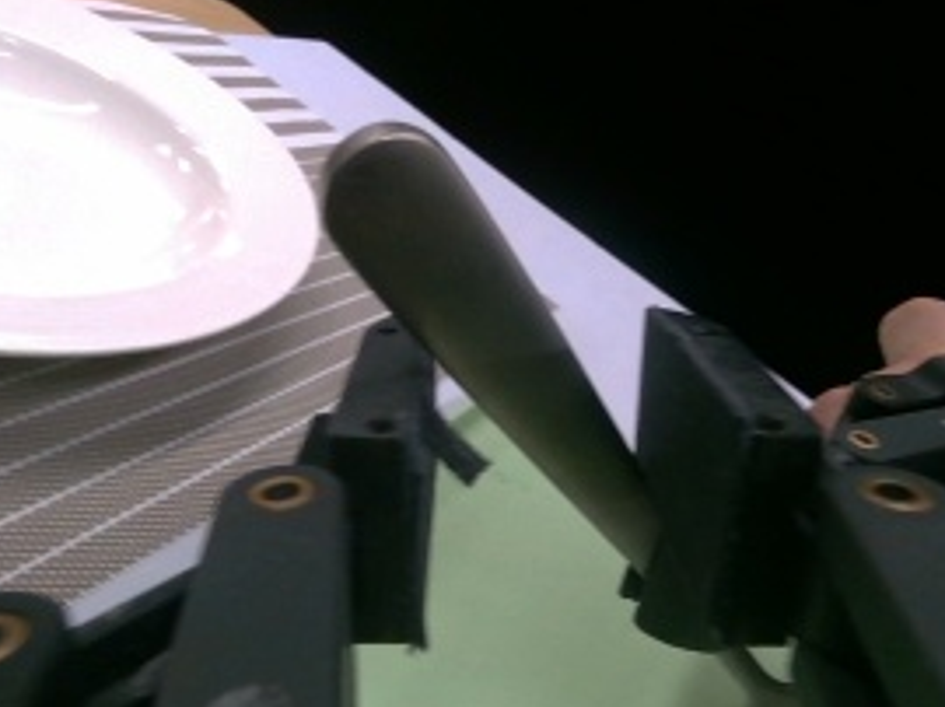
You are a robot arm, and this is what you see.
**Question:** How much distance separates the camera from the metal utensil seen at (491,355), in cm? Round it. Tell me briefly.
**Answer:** The camera sees the metal utensil seen at (491,355) at a depth of 8 cm.

